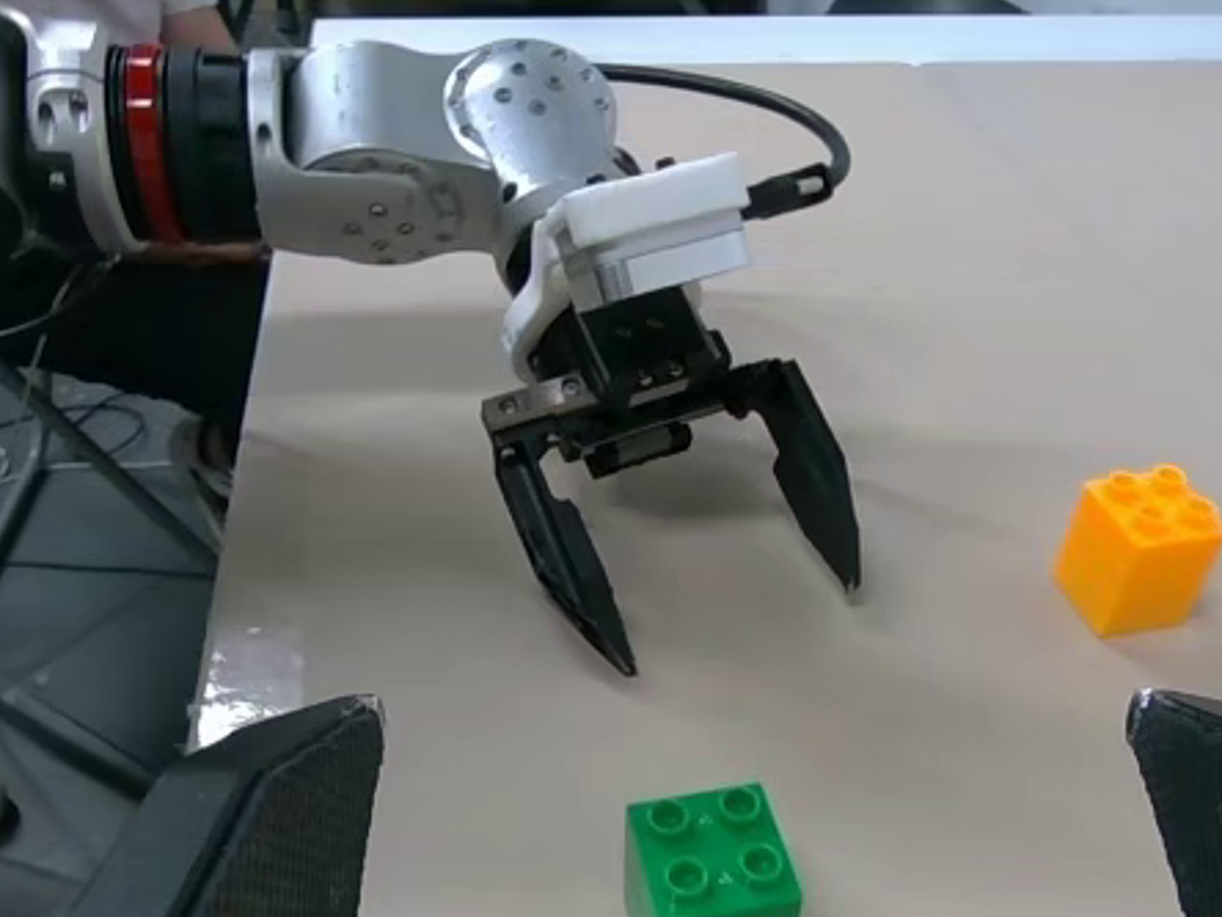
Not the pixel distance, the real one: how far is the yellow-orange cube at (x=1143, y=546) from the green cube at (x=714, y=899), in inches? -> 6.5 in
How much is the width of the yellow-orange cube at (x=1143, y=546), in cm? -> 4.1 cm
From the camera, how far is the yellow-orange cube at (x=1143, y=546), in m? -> 0.296 m
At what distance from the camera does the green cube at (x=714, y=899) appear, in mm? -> 216 mm
